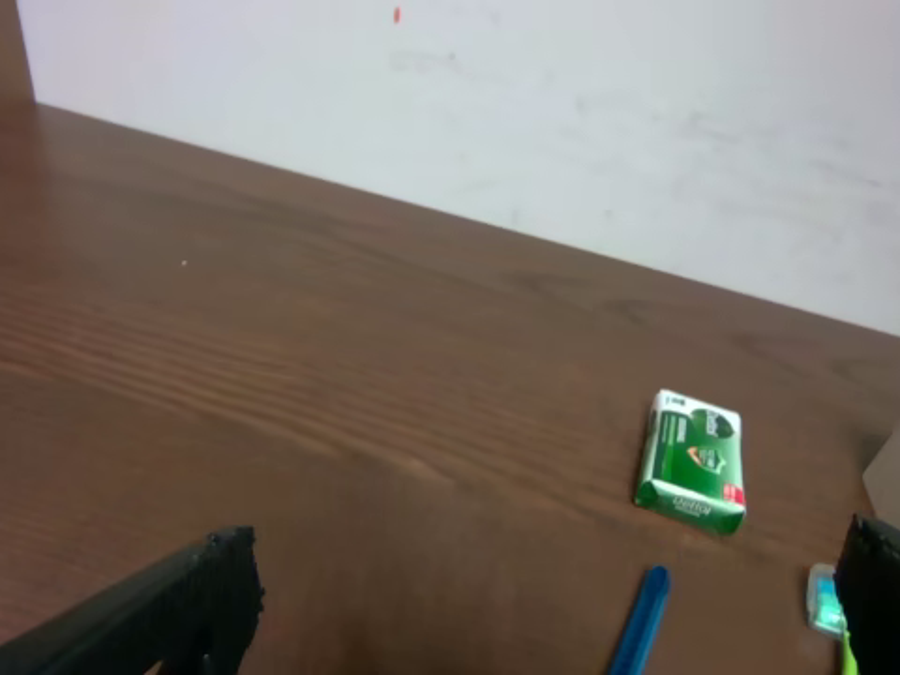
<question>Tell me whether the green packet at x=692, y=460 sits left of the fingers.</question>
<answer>Nope</answer>
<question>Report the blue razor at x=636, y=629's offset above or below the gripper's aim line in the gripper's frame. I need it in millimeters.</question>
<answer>down: 163</answer>
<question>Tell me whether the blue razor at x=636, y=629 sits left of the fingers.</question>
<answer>Nope</answer>
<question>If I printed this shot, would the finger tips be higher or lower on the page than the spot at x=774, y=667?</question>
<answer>Higher</answer>
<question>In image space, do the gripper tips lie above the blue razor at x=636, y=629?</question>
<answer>Yep</answer>
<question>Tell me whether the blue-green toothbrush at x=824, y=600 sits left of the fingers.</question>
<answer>Nope</answer>
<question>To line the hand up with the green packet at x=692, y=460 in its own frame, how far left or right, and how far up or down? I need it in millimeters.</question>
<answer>right: 88 and down: 140</answer>
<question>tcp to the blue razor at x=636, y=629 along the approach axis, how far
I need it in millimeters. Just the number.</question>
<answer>116</answer>
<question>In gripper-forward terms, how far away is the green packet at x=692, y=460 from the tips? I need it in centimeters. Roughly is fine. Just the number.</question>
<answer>21</answer>
